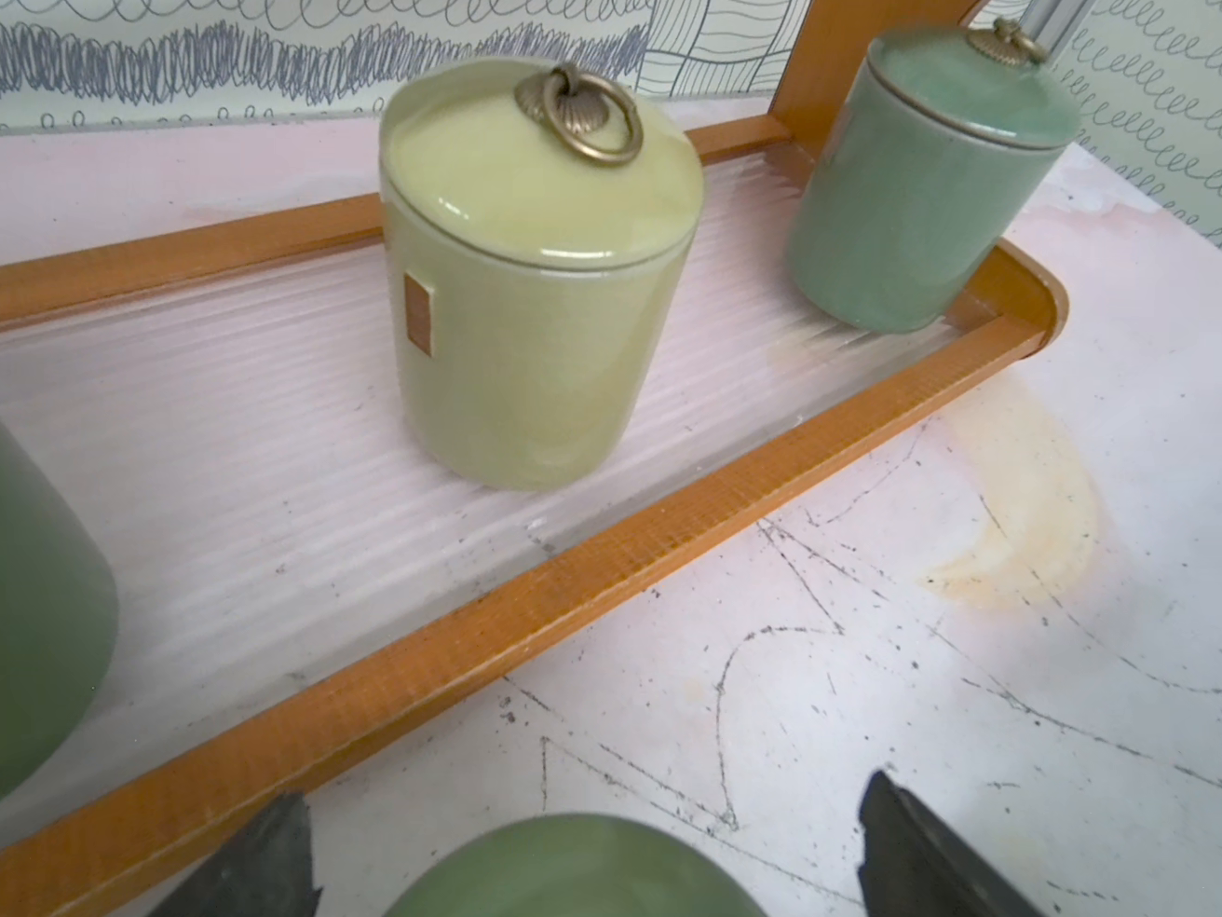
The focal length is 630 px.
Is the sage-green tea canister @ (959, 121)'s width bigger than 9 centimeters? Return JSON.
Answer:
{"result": false}
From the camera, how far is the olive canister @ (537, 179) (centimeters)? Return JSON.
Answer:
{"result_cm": 13.2}
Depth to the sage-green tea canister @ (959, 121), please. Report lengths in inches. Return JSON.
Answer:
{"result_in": 8.3}
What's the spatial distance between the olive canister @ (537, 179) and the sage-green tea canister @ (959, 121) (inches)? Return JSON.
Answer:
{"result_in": 6.5}
